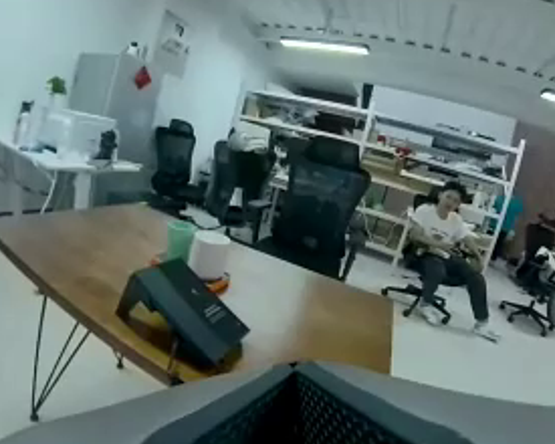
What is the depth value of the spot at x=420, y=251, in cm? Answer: 218.0
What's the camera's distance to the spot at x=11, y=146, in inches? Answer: 50.4
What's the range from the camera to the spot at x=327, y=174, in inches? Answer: 66.0
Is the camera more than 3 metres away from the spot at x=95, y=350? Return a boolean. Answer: false
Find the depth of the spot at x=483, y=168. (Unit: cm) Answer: 294.8
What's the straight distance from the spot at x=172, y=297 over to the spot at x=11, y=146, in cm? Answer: 159.0
